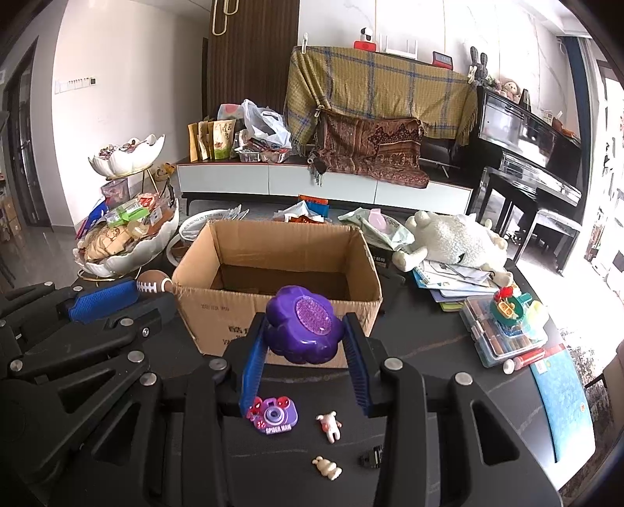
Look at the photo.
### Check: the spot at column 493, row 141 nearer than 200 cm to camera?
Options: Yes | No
Yes

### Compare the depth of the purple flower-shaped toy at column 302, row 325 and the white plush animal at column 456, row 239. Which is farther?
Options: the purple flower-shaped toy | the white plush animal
the white plush animal

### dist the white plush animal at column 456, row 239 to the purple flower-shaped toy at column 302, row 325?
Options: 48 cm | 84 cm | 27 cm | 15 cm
48 cm

